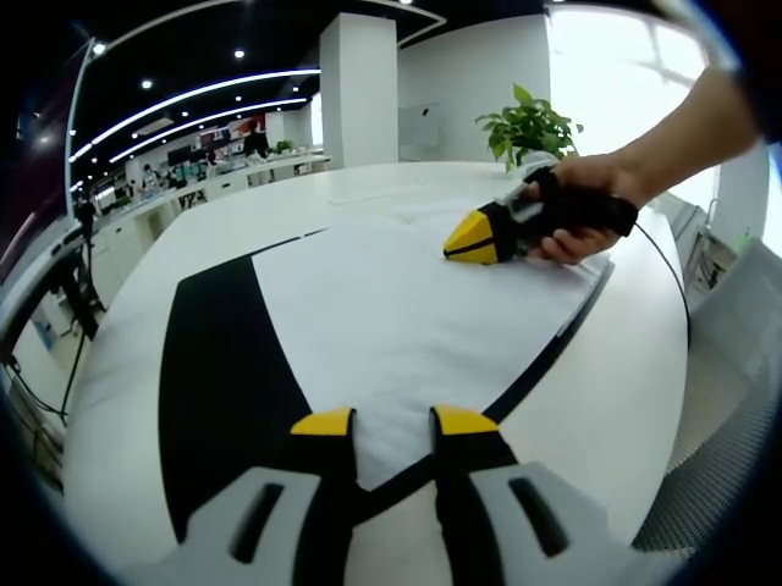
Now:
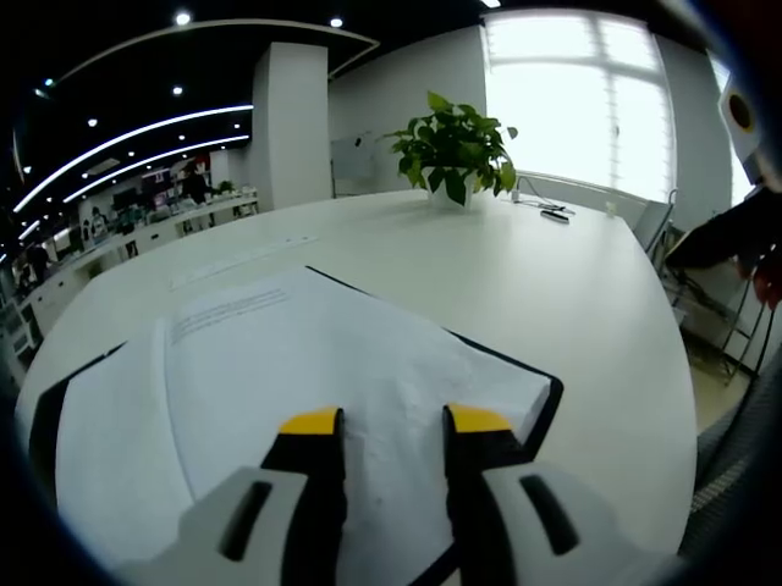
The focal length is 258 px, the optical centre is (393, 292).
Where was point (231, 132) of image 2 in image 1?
[288, 95]
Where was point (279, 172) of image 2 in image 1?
[349, 134]
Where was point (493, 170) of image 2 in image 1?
[562, 156]
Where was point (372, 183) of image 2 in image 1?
[438, 151]
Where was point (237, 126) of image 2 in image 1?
[296, 89]
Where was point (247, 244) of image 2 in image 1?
[383, 185]
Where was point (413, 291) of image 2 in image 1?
hidden
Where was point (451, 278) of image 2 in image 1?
hidden
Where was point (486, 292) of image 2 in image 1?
hidden
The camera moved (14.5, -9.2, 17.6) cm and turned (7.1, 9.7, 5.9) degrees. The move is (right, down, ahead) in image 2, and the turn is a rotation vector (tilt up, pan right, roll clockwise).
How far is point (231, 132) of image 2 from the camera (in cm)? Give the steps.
Match in image 1: (288, 95)
Lens distortion: too large to triangulate
Estimated depth ≈ 454.2 cm
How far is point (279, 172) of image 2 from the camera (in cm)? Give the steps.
Match in image 1: (349, 134)
Lens distortion: too large to triangulate
Estimated depth ≈ 230.0 cm
